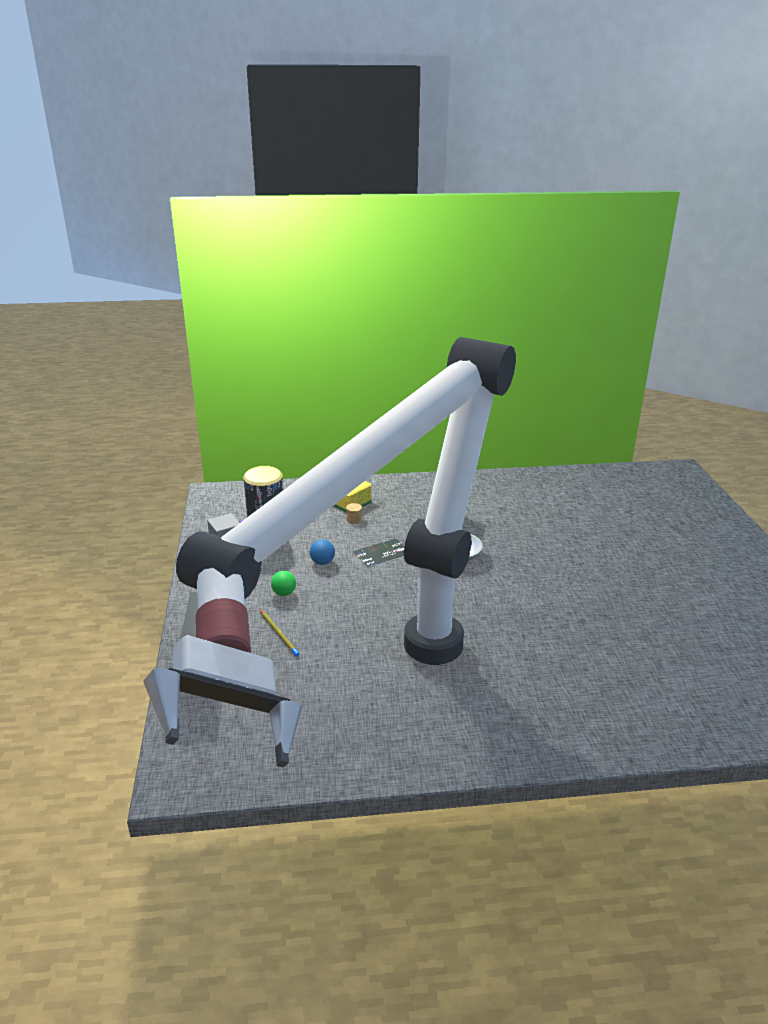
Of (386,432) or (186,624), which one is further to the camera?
(186,624)

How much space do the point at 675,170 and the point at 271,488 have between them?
324.4 centimetres

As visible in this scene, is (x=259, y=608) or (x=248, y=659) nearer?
(x=248, y=659)

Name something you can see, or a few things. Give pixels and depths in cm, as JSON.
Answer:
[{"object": "pen", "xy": [280, 633], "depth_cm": 121.0}]

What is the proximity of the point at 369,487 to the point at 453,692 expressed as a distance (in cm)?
52.8

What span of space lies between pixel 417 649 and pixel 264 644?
22.6cm

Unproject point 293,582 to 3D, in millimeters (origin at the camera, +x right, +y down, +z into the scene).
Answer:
(-142, 110, 1287)

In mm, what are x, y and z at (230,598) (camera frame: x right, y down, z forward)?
(-163, 92, 874)

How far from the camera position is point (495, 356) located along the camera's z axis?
103.9 centimetres

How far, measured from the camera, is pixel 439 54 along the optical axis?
13.534 ft

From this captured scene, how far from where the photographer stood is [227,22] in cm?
467.0

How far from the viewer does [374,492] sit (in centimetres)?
159.5

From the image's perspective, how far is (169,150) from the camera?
528.3cm

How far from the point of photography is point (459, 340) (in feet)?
3.51

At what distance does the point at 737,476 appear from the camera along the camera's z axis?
11.340 feet

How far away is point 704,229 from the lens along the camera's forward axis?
12.576 ft

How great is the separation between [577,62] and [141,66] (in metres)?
2.82

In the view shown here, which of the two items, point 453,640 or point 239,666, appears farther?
point 453,640
